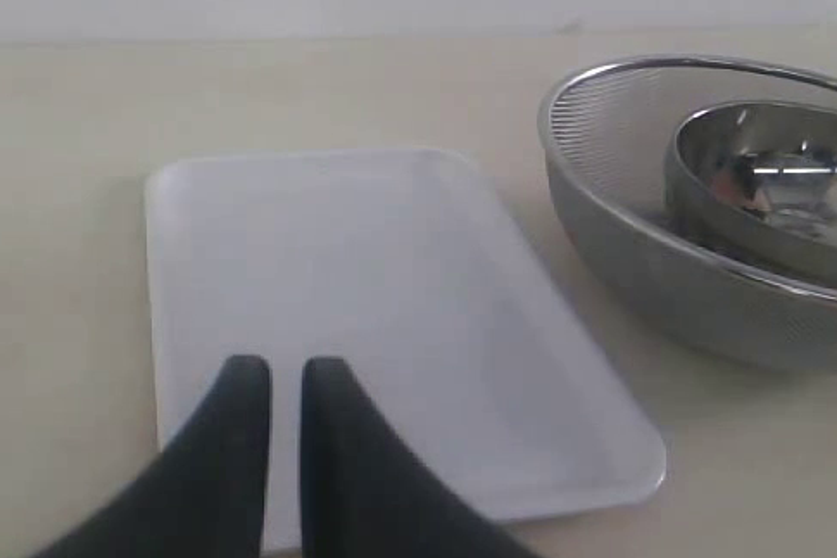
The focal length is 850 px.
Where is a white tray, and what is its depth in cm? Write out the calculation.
Pixel: (354, 277)
Endpoints: (153, 366), (573, 312)
Size in pixels = √((573 - 153)² + (366 - 312)²) = 423 px
Actual size ≈ 19.8 cm
Distance from the camera = focal length × actual size / size in pixels = 850 × 19.8 / 423 = 39.8 cm
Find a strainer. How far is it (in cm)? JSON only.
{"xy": [615, 240], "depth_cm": 35.5}
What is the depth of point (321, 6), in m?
0.677
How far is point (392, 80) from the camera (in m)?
0.630
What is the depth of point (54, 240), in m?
0.443
